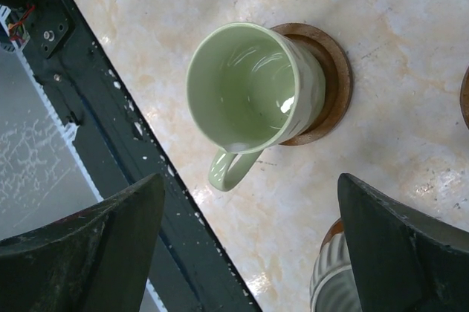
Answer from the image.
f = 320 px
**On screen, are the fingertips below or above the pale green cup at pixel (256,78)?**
In the picture, the fingertips are below the pale green cup at pixel (256,78).

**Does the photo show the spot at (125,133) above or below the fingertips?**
The spot at (125,133) appears above the fingertips in the photo.

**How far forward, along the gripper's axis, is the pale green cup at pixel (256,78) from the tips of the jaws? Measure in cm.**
Along the gripper's pointing direction, the pale green cup at pixel (256,78) lies ahead of the fingertips by 15.0cm.

